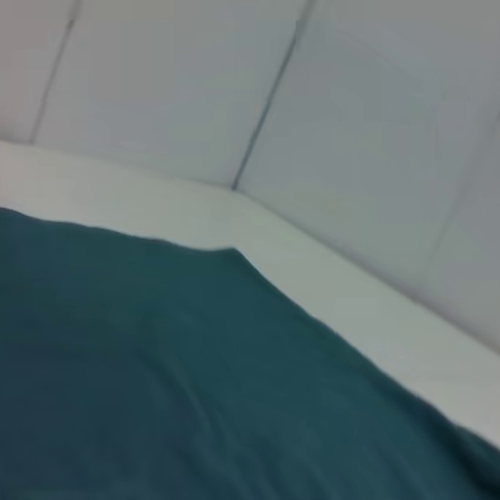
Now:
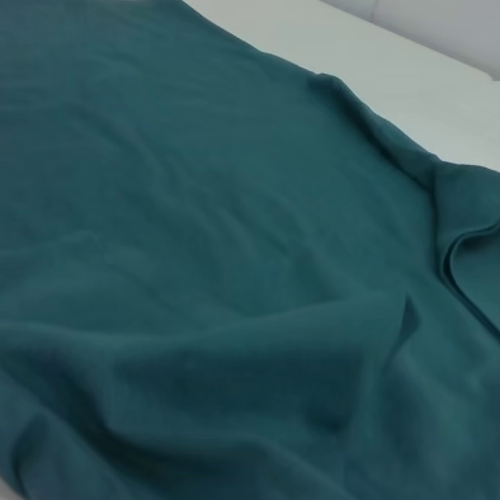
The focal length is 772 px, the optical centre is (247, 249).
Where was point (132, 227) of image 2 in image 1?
[178, 485]
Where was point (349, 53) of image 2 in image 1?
[391, 328]
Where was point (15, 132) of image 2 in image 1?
[84, 368]
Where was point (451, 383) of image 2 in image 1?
out of view
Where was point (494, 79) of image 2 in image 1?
out of view
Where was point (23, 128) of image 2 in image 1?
[91, 365]
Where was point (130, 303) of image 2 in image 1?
out of view
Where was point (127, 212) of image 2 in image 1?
[175, 468]
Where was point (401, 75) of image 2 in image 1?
[439, 358]
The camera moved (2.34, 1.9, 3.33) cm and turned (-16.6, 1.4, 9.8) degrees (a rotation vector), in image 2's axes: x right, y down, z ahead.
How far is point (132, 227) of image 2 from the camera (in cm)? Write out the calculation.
Match in image 1: (178, 485)
Lens distortion: small
Without the rotation = (178, 485) rotated by (16.6, -1.4, -9.8) degrees = (183, 265)
Parallax in x = 183 - 132 = 51 px
Pixels from centre = 183 - 247 = -64 px
Depth = (focal length * move right - pixels from centre * move ahead) / parallax = (772 * 2.34 - (-64) * 3.33) / 51 = (1806.48 - (-213.12)) / 51 = 2019.6 / 51 = 39.6 cm
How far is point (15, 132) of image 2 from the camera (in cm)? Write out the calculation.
Match in image 1: (84, 368)
Lens distortion: small
Without the rotation = (84, 368) rotated by (16.6, -1.4, -9.8) degrees = (69, 172)
Parallax in x = 69 - 15 = 54 px
Pixels from centre = 69 - 247 = -178 px
Depth = (focal length * move right - pixels from centre * move ahead) / parallax = (772 * 2.34 - (-178) * 3.33) / 54 = (1806.48 - (-592.74)) / 54 = 2399.22 / 54 = 44.4 cm
